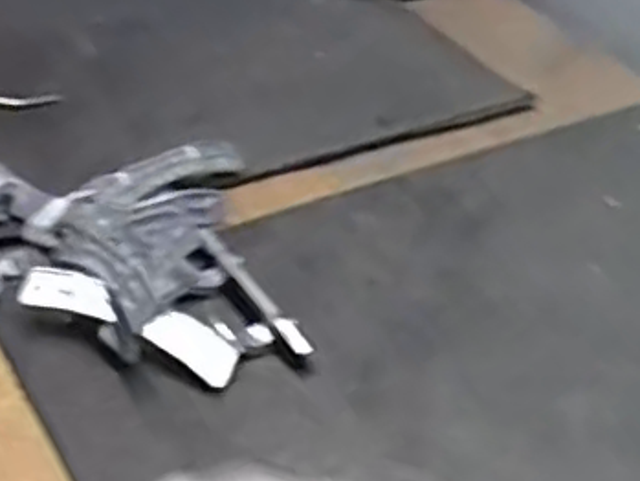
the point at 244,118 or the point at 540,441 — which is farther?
the point at 244,118

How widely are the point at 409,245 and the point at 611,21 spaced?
0.449 meters

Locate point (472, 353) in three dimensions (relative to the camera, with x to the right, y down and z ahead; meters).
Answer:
(0.112, 0.085, 0.811)

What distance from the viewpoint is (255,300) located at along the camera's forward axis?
2.588 ft

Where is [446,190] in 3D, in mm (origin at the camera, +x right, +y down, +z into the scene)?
(110, -44, 974)

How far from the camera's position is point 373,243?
0.898 metres

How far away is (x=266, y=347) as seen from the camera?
0.771 m

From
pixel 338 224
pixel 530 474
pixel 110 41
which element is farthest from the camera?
pixel 110 41

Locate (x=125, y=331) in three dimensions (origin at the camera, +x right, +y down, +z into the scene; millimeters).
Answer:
(-138, 64, 736)

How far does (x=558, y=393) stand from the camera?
2.555 feet

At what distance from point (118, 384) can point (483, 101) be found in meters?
0.500

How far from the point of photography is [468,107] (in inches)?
41.56

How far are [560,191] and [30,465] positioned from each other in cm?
54.3

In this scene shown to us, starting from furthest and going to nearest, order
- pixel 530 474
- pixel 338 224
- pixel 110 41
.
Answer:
1. pixel 110 41
2. pixel 338 224
3. pixel 530 474

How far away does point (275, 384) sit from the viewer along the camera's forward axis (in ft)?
2.486

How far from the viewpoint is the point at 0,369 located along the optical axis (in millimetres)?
740

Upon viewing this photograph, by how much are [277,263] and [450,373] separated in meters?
0.161

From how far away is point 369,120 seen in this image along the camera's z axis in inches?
39.96

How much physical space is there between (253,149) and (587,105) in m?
0.349

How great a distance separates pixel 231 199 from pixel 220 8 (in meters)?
0.445

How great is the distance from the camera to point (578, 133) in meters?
1.060

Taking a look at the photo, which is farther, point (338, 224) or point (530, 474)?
point (338, 224)

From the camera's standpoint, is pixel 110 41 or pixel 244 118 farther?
pixel 110 41
